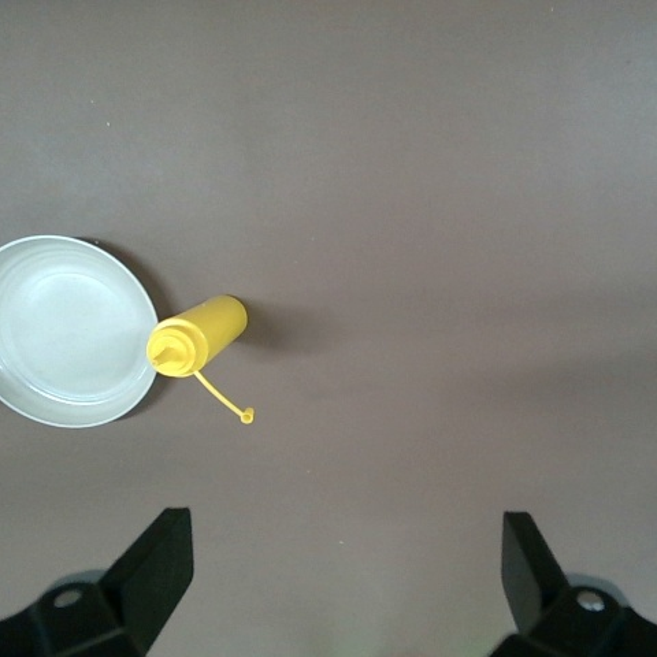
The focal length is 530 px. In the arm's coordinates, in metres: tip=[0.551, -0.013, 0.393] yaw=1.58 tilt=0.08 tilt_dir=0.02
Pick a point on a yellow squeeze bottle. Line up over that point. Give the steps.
Yellow squeeze bottle: at (186, 341)
Spot straight below the gripper: (371, 315)
Offset right in the picture ≈ -0.142 m
Offset up in the picture ≈ 0.004 m
Picture right, in the arm's axes = (cos(yaw), sin(yaw)) = (cos(1.58), sin(1.58)) = (-0.009, 1.000)
Picture up, in the arm's axes = (-sin(yaw), cos(yaw)) = (-1.000, -0.009)
Move = offset right × picture right + offset up × picture up = -0.142 × (-0.009, 1.000) + 0.004 × (-1.000, -0.009) = (-0.003, -0.142) m
Goal = tip + move = (0.551, -0.013) + (-0.003, -0.142) = (0.548, -0.155) m
Distance to move = √((-0.003)² + (-0.142)²) = 0.142 m
Lined up before moving (within 0.02 m)? 0.142 ≥ 0.02, so no
